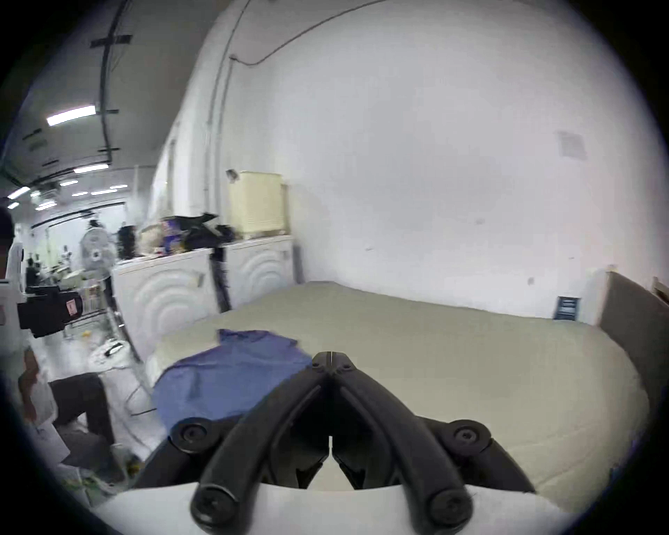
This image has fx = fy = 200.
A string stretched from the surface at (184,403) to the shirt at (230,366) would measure 20.6 centimeters.
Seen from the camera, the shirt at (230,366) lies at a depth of 53.2 centimeters.
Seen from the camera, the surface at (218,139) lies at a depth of 153.2 centimeters.
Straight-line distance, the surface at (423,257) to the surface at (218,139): 216.2 centimeters.
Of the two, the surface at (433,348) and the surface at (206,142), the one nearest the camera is the surface at (433,348).
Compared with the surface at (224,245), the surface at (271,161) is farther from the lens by 59.4 centimeters.
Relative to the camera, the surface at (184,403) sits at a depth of 34.0 centimeters.
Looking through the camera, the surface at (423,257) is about 104.8 centimeters away.
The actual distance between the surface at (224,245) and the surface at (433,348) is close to 115.0 centimeters.
